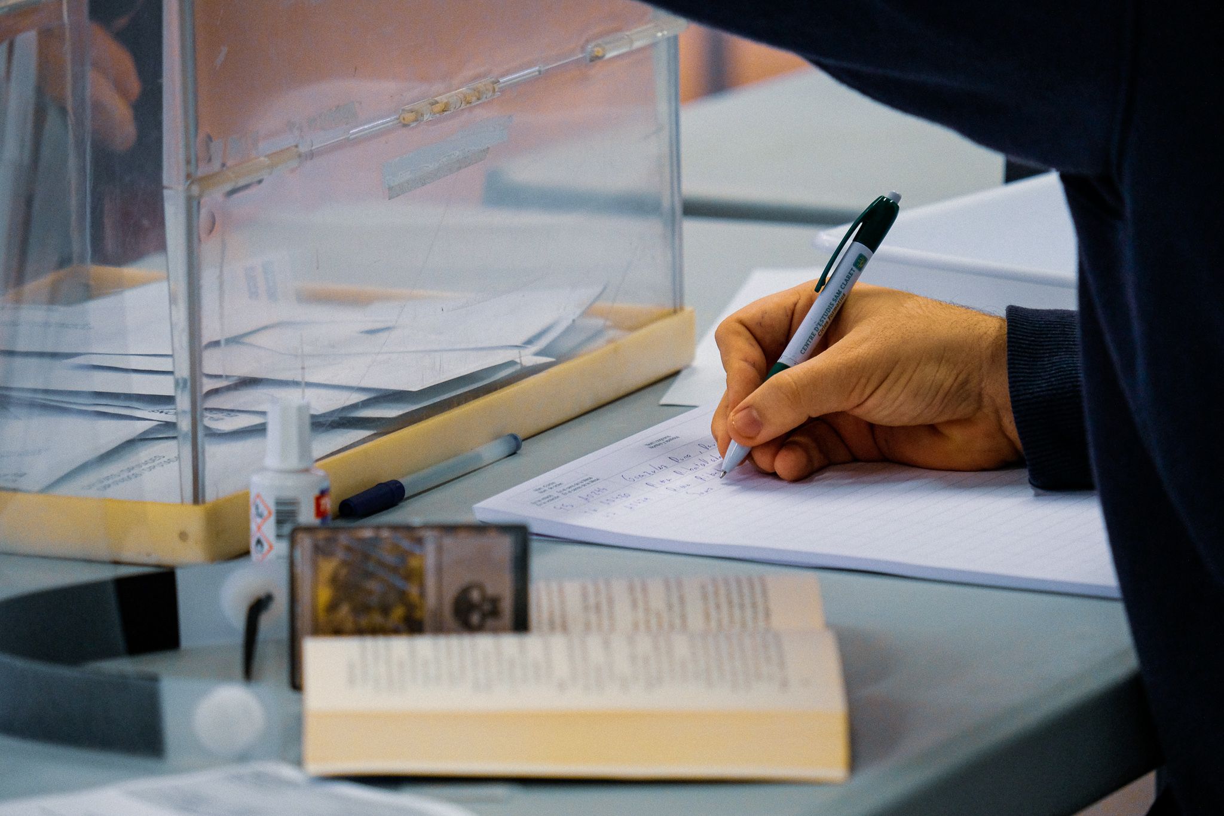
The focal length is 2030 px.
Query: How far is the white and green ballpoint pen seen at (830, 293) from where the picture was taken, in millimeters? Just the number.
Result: 850
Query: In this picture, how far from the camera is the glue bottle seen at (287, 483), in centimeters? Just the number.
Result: 69.6
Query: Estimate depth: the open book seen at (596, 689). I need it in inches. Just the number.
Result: 23.7
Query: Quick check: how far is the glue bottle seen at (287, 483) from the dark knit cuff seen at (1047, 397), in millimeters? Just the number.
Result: 299
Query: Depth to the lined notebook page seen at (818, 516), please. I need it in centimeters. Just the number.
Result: 78.0
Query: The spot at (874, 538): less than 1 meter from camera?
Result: yes
